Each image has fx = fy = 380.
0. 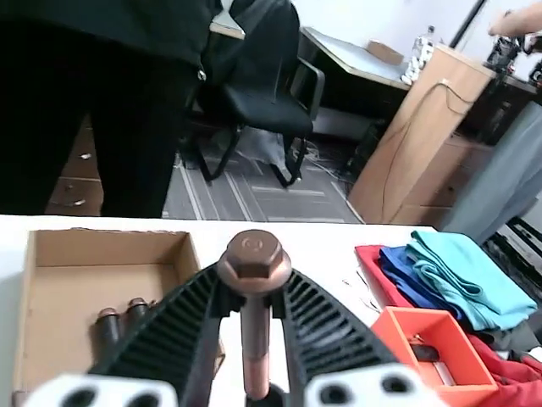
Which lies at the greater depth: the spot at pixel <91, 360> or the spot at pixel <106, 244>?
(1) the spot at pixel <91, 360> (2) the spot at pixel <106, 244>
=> (2) the spot at pixel <106, 244>
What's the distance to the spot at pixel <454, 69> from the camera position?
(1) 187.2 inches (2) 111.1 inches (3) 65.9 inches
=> (3) 65.9 inches
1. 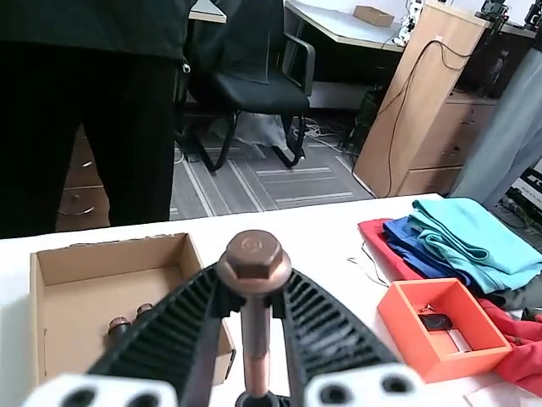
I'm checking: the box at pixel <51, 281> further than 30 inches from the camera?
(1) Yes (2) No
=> (2) No
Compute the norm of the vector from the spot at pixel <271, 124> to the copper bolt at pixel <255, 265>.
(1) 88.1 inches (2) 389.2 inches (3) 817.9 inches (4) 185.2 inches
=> (1) 88.1 inches
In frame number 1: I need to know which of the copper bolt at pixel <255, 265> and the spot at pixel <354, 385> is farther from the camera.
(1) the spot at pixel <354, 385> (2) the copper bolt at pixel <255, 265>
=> (2) the copper bolt at pixel <255, 265>
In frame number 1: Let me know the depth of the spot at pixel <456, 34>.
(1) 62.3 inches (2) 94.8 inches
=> (1) 62.3 inches
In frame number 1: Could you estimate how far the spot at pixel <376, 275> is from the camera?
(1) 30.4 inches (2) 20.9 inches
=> (2) 20.9 inches
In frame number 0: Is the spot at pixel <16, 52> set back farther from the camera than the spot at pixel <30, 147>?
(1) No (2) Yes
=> (1) No
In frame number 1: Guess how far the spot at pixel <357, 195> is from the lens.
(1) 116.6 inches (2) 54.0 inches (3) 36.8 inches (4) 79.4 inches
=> (4) 79.4 inches
